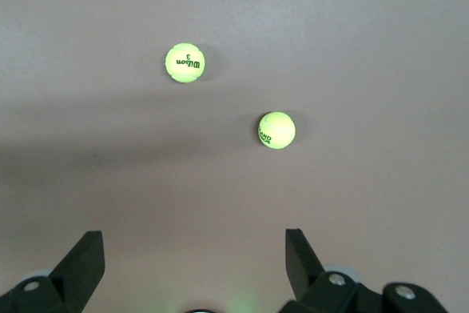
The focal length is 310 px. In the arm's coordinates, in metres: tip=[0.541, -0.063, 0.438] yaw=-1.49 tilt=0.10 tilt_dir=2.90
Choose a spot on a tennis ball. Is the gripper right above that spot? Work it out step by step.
Tennis ball: at (185, 58)
Spot straight below the gripper: (214, 103)
Error right in the image ≈ -0.046 m
Error up in the image ≈ 0.086 m
Image right, in the arm's axes = (cos(yaw), sin(yaw)) = (cos(-1.49), sin(-1.49)) = (0.081, -0.997)
Image up, in the arm's axes = (-sin(yaw), cos(yaw)) = (0.997, 0.081)
Move = error right · image right + error up · image up = -0.046 · (0.081, -0.997) + 0.086 · (0.997, 0.081) = (0.082, 0.053) m
New position = tip + move = (0.541, -0.063) + (0.082, 0.053) = (0.623, -0.010) m
Length of the move = √(0.082² + 0.053²) = 0.098 m
Lined up (within 0.02 m)? 0.098 ≥ 0.02, so no
